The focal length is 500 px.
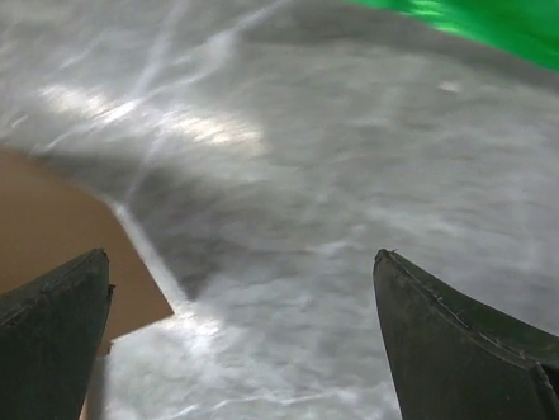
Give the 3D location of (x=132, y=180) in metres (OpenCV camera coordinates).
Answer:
(-0.071, -0.014, 0.236)

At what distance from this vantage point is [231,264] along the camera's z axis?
9.05 inches

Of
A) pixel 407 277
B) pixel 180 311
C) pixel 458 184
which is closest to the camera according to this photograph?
pixel 407 277

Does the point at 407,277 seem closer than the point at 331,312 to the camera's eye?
Yes

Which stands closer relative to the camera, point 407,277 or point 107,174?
point 407,277

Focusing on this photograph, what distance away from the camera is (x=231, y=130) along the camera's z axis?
0.226 metres

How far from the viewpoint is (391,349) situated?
0.137 m

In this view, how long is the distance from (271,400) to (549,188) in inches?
5.92

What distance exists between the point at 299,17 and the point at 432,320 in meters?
0.159

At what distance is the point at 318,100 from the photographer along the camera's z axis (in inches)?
8.60

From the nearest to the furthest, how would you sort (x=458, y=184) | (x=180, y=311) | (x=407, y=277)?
1. (x=407, y=277)
2. (x=458, y=184)
3. (x=180, y=311)

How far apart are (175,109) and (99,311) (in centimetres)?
12.0

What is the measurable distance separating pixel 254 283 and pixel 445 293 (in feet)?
0.427

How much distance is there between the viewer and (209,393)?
0.773 ft

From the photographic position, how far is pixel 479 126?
20.8 centimetres

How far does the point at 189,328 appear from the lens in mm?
235

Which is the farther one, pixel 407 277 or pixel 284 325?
pixel 284 325

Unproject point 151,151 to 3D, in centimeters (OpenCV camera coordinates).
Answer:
(-6.1, -2.8, 23.4)

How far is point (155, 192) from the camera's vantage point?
234mm

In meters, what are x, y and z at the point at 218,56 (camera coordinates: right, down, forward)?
(-0.028, -0.070, 0.225)

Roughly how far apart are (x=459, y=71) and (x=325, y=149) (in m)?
0.064

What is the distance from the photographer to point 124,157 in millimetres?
236

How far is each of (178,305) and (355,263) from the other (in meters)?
0.086
